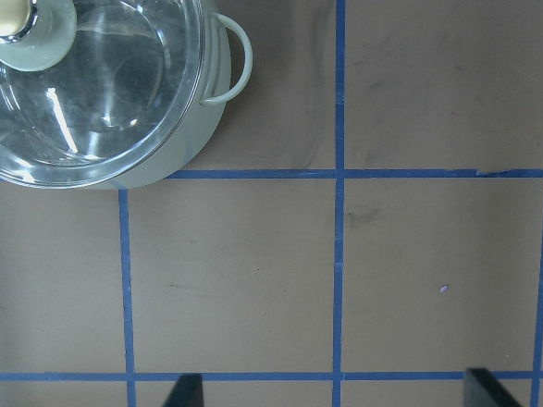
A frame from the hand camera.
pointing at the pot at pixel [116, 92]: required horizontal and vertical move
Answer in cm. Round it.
Left: 18 centimeters, up: 15 centimeters
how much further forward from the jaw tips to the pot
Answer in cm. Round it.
24 centimeters
